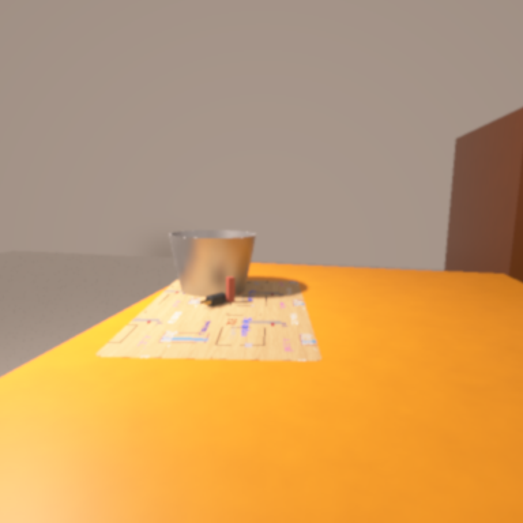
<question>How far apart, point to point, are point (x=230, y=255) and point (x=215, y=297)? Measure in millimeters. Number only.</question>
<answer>106</answer>
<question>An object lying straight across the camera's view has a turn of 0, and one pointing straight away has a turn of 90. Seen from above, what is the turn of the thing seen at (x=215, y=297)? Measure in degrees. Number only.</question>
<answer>53</answer>
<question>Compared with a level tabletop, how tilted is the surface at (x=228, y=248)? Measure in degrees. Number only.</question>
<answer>81</answer>
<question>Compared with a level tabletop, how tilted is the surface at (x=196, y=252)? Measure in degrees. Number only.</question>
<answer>80</answer>
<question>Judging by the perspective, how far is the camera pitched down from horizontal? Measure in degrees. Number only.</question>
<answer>9</answer>
